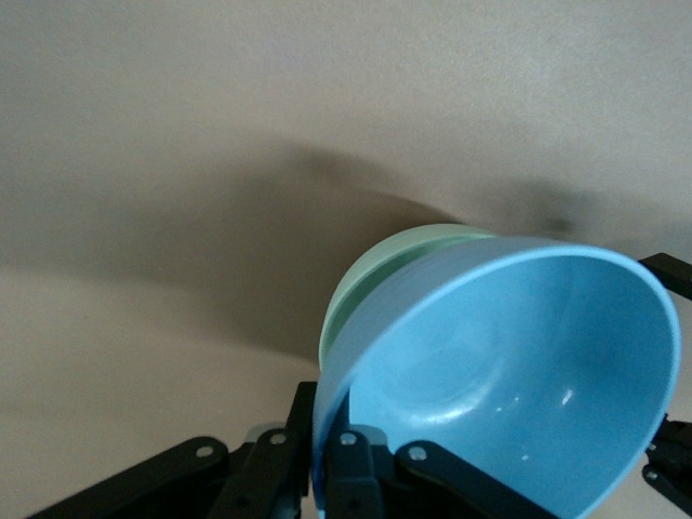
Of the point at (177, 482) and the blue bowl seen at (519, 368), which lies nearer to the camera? The point at (177, 482), by the look of it.
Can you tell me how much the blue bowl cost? No, I can't tell its price from a photo.
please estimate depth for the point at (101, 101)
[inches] Around 7.9 inches.
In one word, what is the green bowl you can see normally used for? Eating
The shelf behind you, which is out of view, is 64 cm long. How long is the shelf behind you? The shelf behind me is 64 cm long.
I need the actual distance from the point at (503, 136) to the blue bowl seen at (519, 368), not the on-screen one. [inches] About 4.9 inches, straight-line.
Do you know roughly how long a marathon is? About 42 kilometres
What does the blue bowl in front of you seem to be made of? It seems to be made of smooth, glossy plastic.
